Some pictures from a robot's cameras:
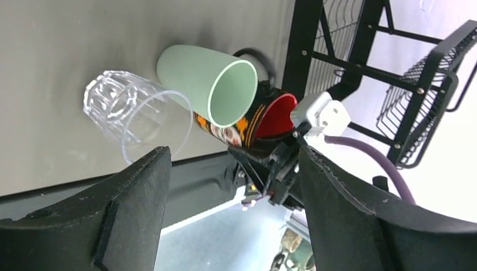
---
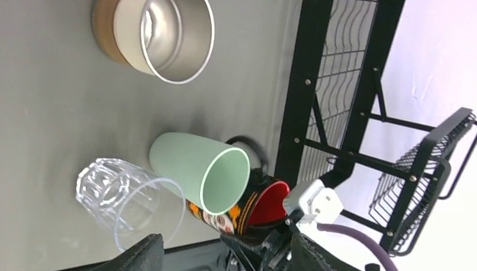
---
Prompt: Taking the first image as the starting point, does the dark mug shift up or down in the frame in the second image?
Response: Down

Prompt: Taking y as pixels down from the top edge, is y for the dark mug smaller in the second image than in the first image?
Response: No

